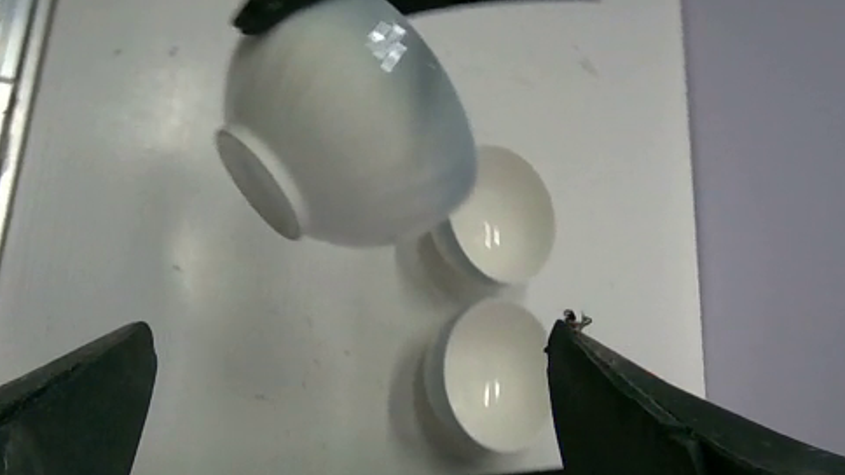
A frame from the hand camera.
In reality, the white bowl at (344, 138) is 8.9cm wide.
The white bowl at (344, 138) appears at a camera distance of 23.5cm.
